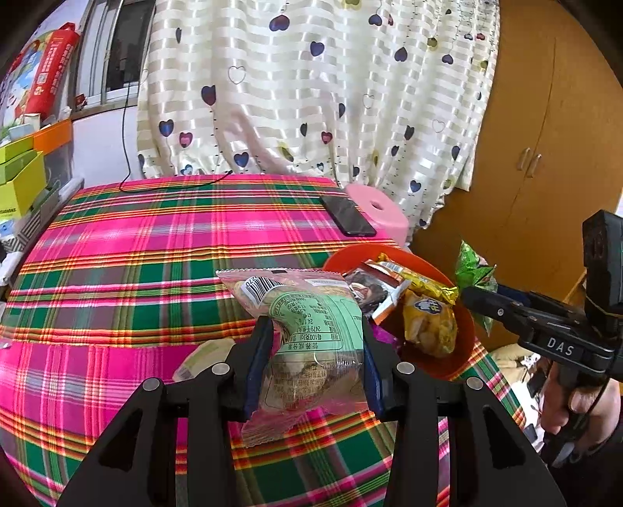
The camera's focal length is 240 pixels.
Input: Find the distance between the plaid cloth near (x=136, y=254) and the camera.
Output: Around 29.9 cm.
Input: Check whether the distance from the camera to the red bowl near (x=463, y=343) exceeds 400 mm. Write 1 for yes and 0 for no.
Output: 0
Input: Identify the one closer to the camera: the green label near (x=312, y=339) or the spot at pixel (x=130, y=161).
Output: The green label near (x=312, y=339) is nearer.
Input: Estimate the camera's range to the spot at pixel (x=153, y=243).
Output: Close to 32.6 cm.
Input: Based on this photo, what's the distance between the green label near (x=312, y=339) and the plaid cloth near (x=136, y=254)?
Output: Looks like 34.2 cm.
